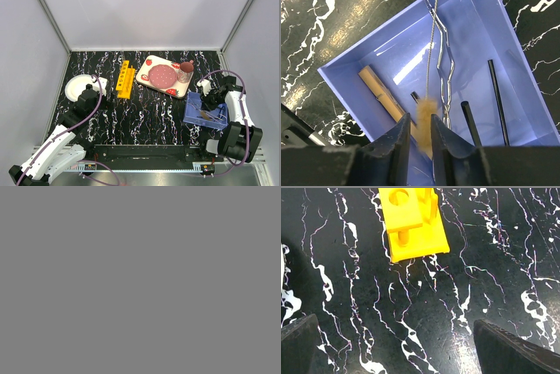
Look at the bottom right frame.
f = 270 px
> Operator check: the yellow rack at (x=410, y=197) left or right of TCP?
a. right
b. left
a. right
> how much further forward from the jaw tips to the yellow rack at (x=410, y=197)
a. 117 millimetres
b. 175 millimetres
b. 175 millimetres
